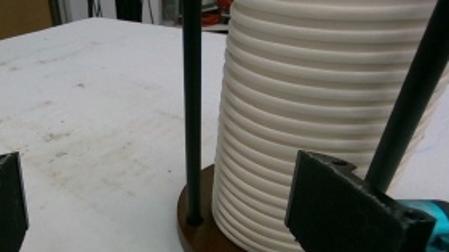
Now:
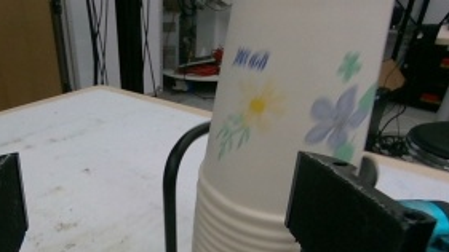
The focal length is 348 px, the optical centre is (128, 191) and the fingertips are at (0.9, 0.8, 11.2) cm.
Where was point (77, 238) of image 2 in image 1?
[69, 147]
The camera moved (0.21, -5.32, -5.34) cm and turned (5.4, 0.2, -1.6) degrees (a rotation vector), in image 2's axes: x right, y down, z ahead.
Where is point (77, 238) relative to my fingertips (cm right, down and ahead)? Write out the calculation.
Same point in image 1: (69, 147)
Lens distortion: small
Without the rotation = (69, 147) rotated by (-5.4, -0.2, 1.6) degrees = (69, 178)
Disparity in y = 178 - 238 = -60 px
Pixels from centre = 178 - 191 = -13 px
Depth = (focal length · move down - pixels from centre · move ahead) / disparity = (348 · (-5.32) - (-13) · (-5.34)) / (-60) = (-1851.36 - 69.42) / (-60) = -1920.78 / (-60) = 32.0 cm
Right of the camera = (x - centre x) · depth / focal length = (77 - 128) · 32.0 / 348 = -4.7 cm
Down from the camera = (y - centre y) · depth / focal length = (238 - 191) · 32.0 / 348 = 4.3 cm
Offset = (right, down, depth) - fingertips = (-4.7, 4.3, 32.0) - (0.9, 0.8, 11.2) = (-5.6, 3.5, 20.8) cm
Would closing now pinch that exact spot? no
